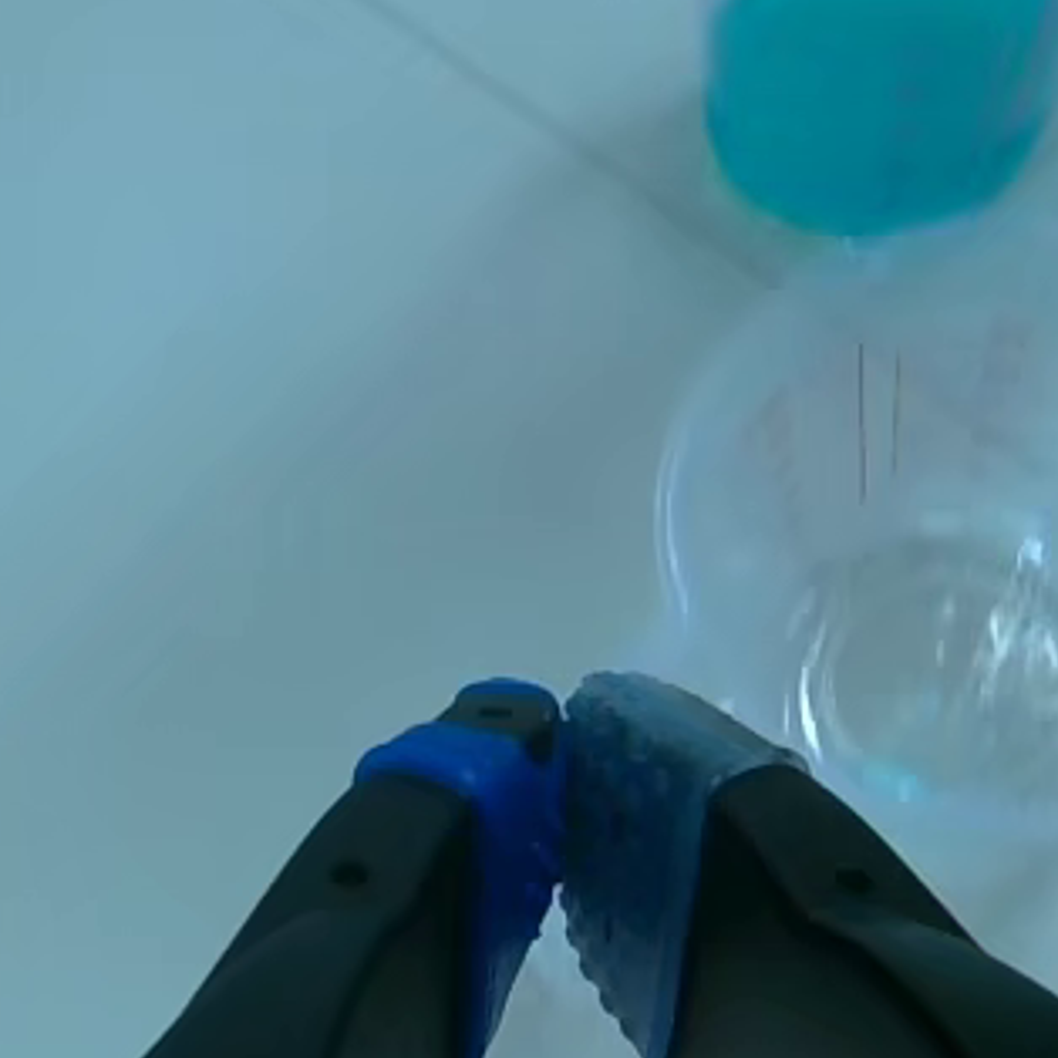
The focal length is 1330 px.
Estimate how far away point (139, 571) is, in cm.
30.7
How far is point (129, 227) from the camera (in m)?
0.35
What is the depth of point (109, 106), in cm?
36.5
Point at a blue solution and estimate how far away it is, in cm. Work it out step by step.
Position in the image: (884, 79)
Opposite edges: (712, 85), (1056, 91)
Size in pixels = √((1056 − 712)² + (91 − 85)²) = 344 px
True size ≈ 7.2 cm
Depth = focal length × true size ÷ size in pixels = 1330 × 7.2 ÷ 344 = 27.8 cm
